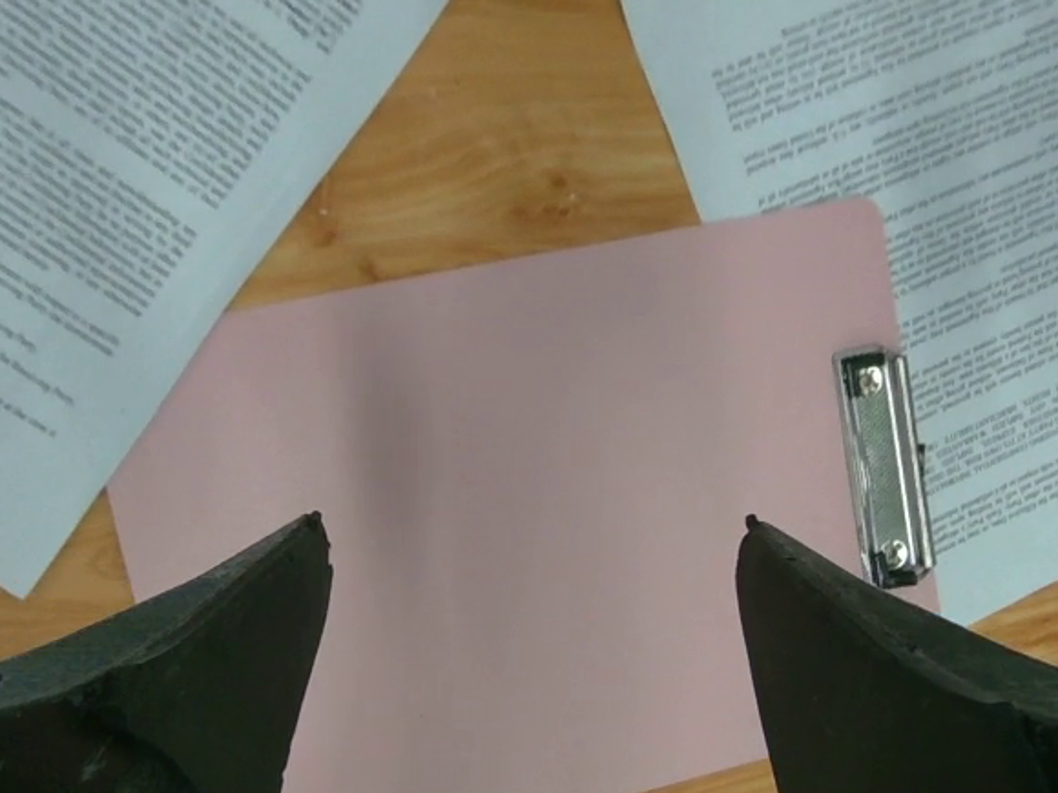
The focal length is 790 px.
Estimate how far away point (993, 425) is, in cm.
33.0
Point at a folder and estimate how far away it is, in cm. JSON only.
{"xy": [533, 418], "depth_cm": 30.2}
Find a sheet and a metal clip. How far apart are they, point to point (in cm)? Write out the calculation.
Sheet: pixel (39, 163), depth ≈ 27.1 cm
Metal clip: pixel (881, 445), depth ≈ 31.6 cm
Difference in the image plane ≈ 32.7 cm
Depth difference = 31.6 - 27.1 = 4.5 cm
Total distance = √(difference in the image plane² + depth difference²) = √(32.7² + 4.5²) = 33.0 cm
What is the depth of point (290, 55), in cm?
28.0
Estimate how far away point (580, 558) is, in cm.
30.9
